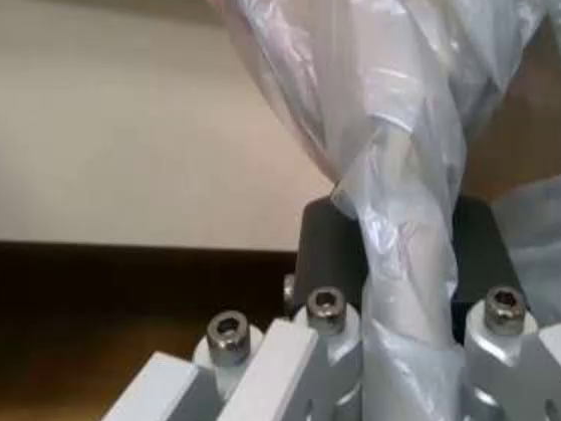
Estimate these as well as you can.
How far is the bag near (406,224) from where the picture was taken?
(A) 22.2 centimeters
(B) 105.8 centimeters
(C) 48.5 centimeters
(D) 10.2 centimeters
D
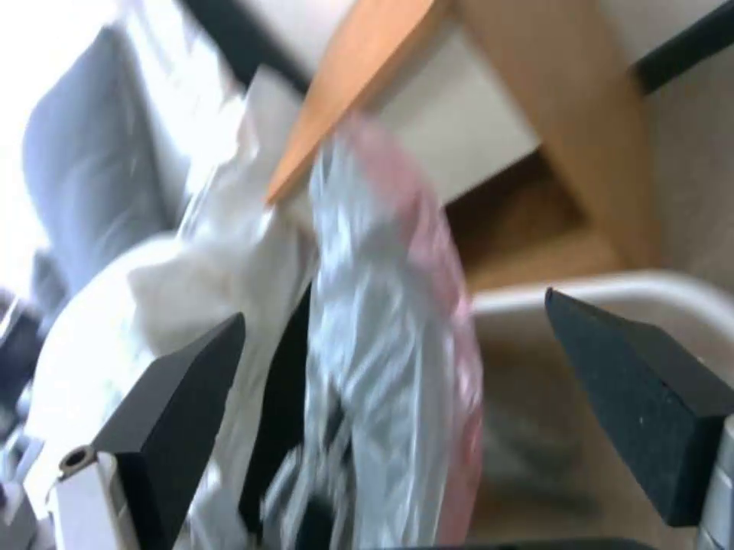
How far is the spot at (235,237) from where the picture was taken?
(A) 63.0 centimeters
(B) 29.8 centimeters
A
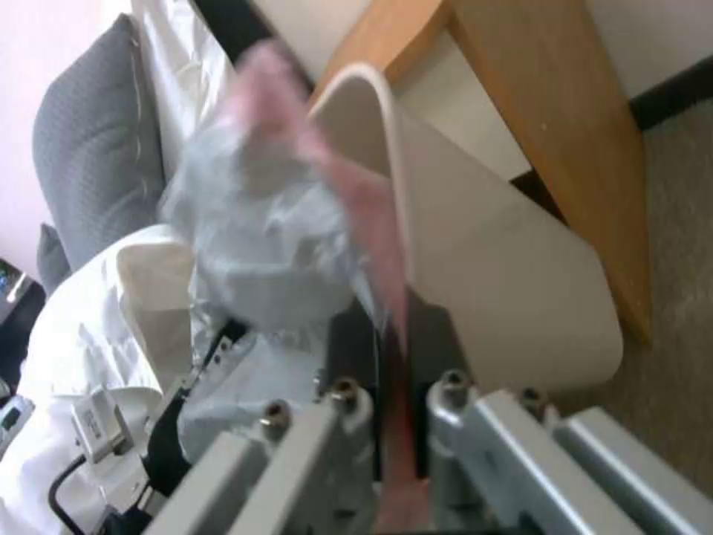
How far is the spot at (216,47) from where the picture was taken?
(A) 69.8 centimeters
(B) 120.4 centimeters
A
